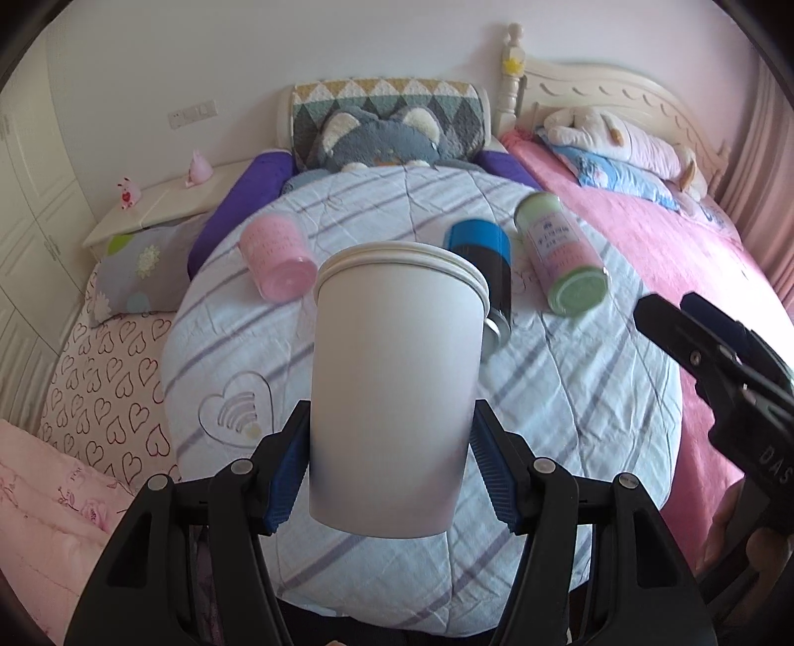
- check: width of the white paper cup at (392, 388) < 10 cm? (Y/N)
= Y
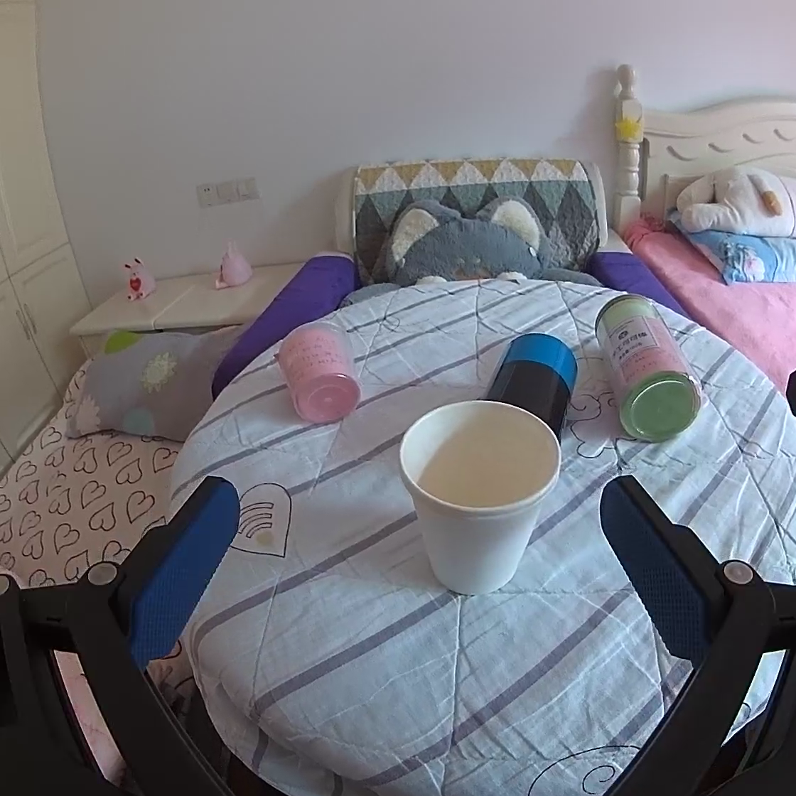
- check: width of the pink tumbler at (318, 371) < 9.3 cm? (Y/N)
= Y
